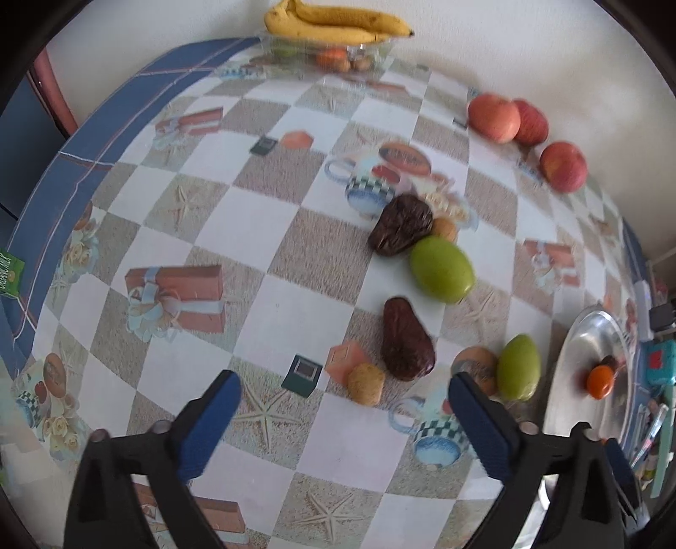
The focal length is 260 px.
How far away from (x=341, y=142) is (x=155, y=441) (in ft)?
0.846

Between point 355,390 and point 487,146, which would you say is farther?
point 487,146

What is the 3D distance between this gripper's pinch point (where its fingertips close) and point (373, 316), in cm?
5.8

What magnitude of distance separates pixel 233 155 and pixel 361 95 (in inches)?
6.72

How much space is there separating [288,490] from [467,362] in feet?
0.535

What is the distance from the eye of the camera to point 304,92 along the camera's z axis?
23.3 centimetres

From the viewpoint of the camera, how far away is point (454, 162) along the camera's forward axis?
22.7 cm

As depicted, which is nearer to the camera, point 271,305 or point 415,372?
point 415,372

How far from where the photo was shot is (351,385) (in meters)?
0.152

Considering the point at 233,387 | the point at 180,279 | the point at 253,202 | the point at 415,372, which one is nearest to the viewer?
the point at 233,387

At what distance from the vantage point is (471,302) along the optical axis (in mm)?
194

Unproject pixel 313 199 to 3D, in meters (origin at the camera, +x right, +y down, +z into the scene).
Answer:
(-0.023, -0.079, 0.199)

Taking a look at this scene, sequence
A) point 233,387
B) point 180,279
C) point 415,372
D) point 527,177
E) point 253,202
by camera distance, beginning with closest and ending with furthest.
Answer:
point 233,387
point 415,372
point 180,279
point 253,202
point 527,177

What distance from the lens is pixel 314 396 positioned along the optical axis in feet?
0.528

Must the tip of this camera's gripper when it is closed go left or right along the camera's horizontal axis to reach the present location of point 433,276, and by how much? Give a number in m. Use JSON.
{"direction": "right", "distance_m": 0.061}

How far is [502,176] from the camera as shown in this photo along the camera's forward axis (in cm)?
23.3

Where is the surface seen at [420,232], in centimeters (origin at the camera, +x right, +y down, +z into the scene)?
(5.7, -4.7, 17.9)

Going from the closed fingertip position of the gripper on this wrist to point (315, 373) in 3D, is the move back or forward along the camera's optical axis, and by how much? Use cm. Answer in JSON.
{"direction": "forward", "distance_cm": 3.5}

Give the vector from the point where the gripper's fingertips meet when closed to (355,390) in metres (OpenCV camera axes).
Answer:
(0.008, 0.021, 0.018)

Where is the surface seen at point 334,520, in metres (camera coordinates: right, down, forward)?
(-0.006, 0.162, 0.136)

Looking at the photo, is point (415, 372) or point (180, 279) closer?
point (415, 372)

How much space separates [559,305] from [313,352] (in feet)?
0.843

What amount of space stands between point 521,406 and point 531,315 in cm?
8.6

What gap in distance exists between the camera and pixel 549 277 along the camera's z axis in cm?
21.2

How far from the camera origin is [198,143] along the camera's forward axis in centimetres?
20.1

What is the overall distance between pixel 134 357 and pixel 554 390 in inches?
13.12

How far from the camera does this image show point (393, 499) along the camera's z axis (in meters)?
0.146
